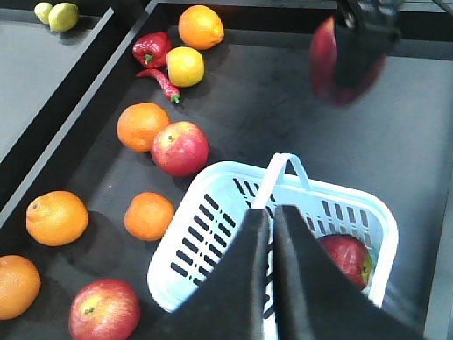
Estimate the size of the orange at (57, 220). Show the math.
True size ~ 9.0 cm
Endpoints: (57, 191), (57, 245)
Apparent size = 245 - 191 = 54 px
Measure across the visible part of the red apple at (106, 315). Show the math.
True size ~ 9.3 cm
Endpoints: (70, 315), (139, 315)
Apparent size = 139 - 70 = 69 px
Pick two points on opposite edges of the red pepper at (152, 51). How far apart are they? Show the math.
True size ~ 7.6 cm
Endpoints: (152, 33), (152, 67)
Apparent size = 67 - 33 = 34 px
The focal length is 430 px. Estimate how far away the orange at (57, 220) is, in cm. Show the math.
Depth = focal length * true size / apparent size = 430 * 9.0 / 54 = 71.7 cm
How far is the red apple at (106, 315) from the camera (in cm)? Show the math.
Depth = focal length * true size / apparent size = 430 * 9.3 / 69 = 58.0 cm
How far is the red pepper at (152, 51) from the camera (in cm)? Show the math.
Depth = focal length * true size / apparent size = 430 * 7.6 / 34 = 96.1 cm
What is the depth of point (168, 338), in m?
0.06
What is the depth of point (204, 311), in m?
0.07
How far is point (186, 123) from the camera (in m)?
0.75
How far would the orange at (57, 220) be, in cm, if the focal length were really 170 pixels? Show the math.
Depth = focal length * true size / apparent size = 170 * 9.0 / 54 = 28.3 cm
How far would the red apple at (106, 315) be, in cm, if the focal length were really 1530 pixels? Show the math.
Depth = focal length * true size / apparent size = 1530 * 9.3 / 69 = 206.2 cm
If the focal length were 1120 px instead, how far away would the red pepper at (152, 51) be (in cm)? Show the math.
Depth = focal length * true size / apparent size = 1120 * 7.6 / 34 = 250.4 cm
